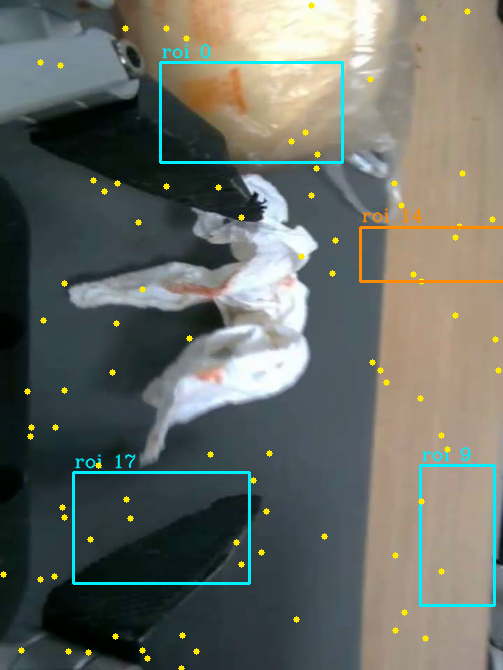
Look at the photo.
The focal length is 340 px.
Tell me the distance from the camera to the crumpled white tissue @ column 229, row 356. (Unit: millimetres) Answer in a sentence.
The crumpled white tissue @ column 229, row 356 has a depth from the camera of 114 mm.

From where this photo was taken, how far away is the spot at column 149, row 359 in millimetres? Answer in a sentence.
Judging by eye, the spot at column 149, row 359 is 137 mm from the camera.

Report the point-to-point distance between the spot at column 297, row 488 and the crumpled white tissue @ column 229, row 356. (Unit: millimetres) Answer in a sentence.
In the real scene, the spot at column 297, row 488 and the crumpled white tissue @ column 229, row 356 are separated by 119 mm, point to point.

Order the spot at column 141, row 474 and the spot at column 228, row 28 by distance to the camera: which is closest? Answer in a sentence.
Out of the spot at column 141, row 474 and the spot at column 228, row 28, closest to the camera is the spot at column 228, row 28.

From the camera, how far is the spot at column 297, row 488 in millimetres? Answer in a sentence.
Seen from the camera, the spot at column 297, row 488 lies at a depth of 197 mm.

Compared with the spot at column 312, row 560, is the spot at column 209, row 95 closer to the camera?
Yes.

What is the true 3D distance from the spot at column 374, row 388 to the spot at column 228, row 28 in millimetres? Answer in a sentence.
The 3D distance between the spot at column 374, row 388 and the spot at column 228, row 28 comes to 202 mm.

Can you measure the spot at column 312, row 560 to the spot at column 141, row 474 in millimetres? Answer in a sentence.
Measured in 3D, the distance from the spot at column 312, row 560 to the spot at column 141, row 474 is 129 mm.

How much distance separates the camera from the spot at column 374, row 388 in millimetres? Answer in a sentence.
The range from the camera to the spot at column 374, row 388 is 240 mm.

